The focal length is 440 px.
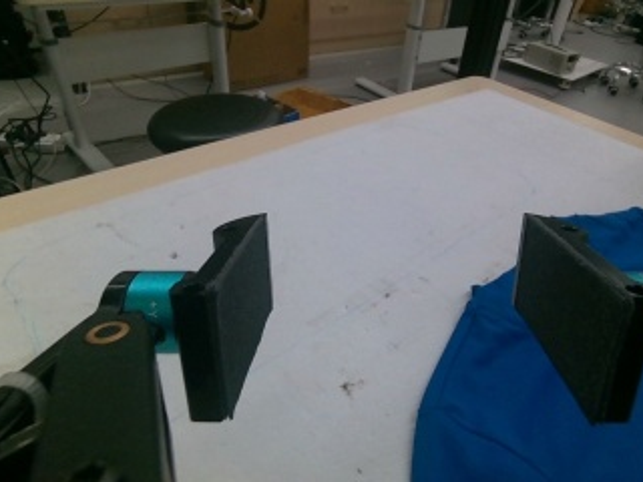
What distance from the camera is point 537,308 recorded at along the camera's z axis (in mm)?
98

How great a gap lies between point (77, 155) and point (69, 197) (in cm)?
141.7

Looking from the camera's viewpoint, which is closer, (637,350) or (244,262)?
(637,350)

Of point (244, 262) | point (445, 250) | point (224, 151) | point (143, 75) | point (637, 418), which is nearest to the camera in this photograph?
point (244, 262)

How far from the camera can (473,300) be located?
276mm

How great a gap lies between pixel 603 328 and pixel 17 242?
1.182 feet

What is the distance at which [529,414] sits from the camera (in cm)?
21.9

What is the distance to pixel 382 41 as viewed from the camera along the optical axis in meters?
2.97

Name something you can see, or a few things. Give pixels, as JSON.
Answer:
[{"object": "shirt", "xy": [569, 406]}]

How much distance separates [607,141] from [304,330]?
471 mm

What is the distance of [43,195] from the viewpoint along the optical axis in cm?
36.4

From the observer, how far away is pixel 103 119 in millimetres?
1907

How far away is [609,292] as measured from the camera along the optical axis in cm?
7.2

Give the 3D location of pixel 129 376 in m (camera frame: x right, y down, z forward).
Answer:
(-0.026, 0.018, 0.061)

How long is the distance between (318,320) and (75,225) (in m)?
0.20

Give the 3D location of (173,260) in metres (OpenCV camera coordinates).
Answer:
(-0.102, 0.013, 0.311)

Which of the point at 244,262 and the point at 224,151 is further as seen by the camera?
the point at 224,151

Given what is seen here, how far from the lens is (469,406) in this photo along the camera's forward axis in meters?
0.22
